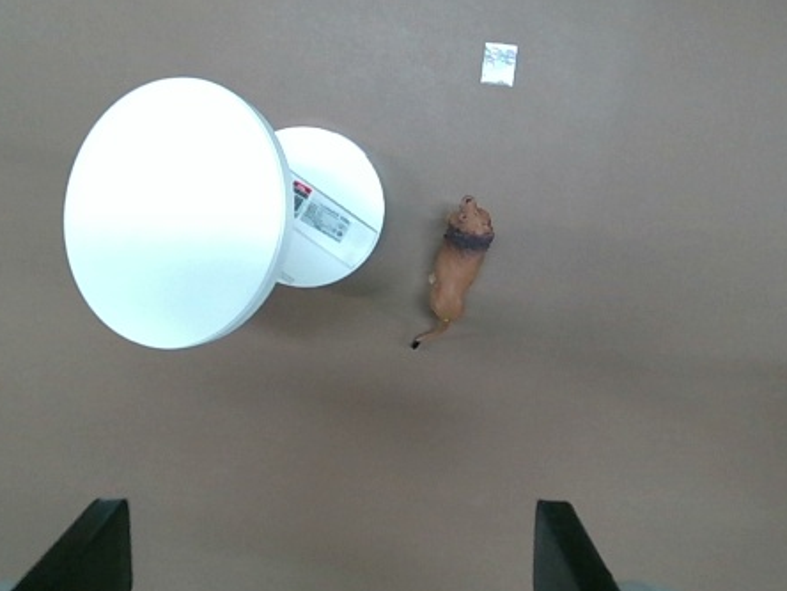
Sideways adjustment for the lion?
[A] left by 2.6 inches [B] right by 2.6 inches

B

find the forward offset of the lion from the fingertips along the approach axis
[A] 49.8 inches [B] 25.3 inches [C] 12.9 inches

C

